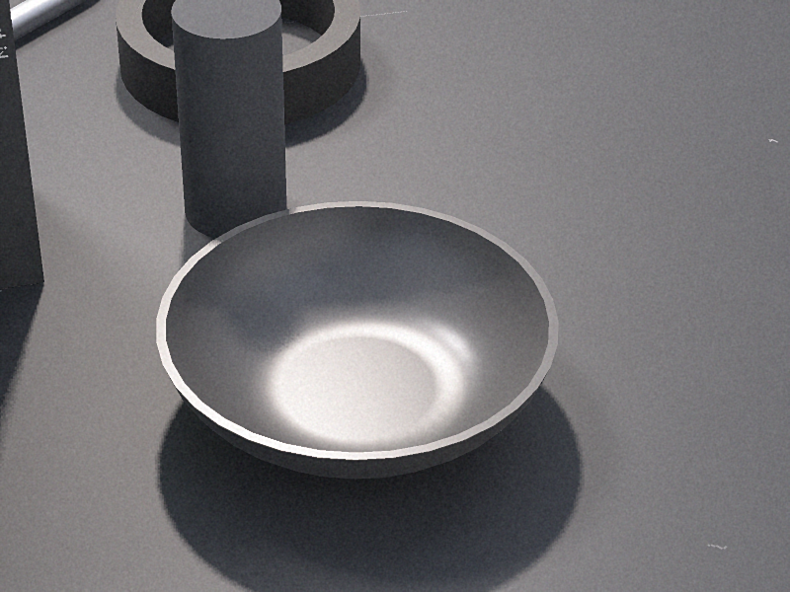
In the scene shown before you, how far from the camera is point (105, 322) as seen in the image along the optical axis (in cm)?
69.1

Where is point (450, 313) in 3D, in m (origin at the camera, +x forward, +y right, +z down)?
(0.682, 0.019, 0.006)

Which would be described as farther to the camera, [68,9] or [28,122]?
[68,9]

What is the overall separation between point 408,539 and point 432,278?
0.358 ft

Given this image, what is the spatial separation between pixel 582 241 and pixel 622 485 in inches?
4.90

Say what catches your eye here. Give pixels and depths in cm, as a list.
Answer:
- cylinder (230, 111): 69.2 cm

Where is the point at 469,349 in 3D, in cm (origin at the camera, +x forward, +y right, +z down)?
(67.1, 2.5, 1.8)

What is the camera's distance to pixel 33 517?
2.029 ft

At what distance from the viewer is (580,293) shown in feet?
2.314

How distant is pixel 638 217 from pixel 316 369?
0.145m

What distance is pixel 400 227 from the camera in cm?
69.1

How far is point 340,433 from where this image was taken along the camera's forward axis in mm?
643

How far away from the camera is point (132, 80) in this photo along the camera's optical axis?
79.1 cm

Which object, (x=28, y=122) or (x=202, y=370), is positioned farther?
(x=28, y=122)

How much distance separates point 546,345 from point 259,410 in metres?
0.094

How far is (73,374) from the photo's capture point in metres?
0.670

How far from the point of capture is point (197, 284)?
66.5cm

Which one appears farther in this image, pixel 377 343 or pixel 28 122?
pixel 28 122
